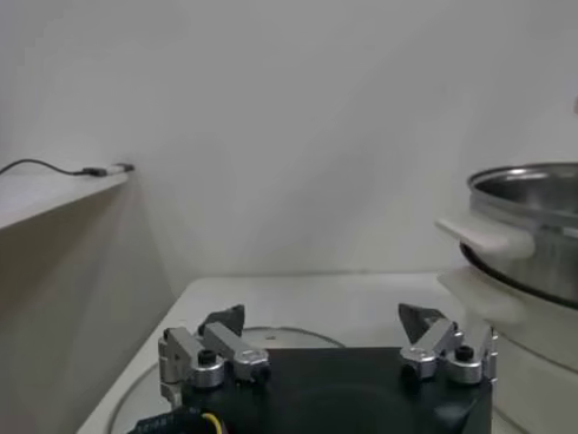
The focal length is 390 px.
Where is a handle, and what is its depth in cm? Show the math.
Pixel: (492, 237)
Opposite edges: (439, 220), (532, 252)
Size in pixels = √((532 − 439)² + (252 − 220)²) = 98 px
Physical size ≈ 8.4 cm
Distance from the camera = focal length × physical size / size in pixels = 390 × 8.4 / 98 = 33.4 cm
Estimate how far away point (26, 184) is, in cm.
60.1
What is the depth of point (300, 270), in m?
0.740
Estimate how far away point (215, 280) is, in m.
0.728
